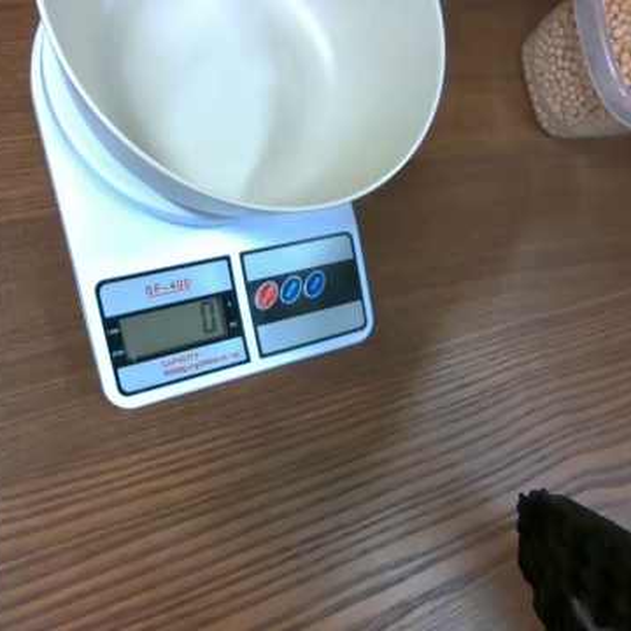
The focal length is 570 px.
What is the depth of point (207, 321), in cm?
28.3
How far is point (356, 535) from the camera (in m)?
0.322
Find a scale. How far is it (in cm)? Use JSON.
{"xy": [223, 297], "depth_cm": 28.6}
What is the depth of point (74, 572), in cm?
26.6
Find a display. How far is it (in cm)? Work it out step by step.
Position in the image: (176, 326)
Edges: (122, 341), (223, 316)
Size in the image = √((223 - 122)² + (341 - 316)²) = 104 px
True size ≈ 5.0 cm
Depth = focal length × true size / size in the image = 570 × 5.0 / 104 = 27.4 cm
